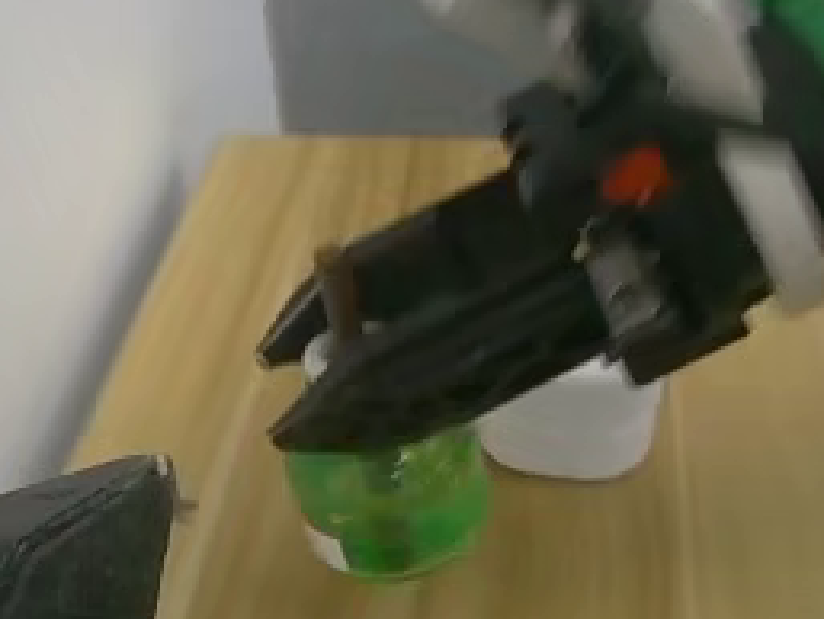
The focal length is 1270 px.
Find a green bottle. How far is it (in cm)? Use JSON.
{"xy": [392, 505], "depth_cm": 29.7}
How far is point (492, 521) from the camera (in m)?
0.374
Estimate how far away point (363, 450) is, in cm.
28.2
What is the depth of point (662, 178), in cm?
23.6
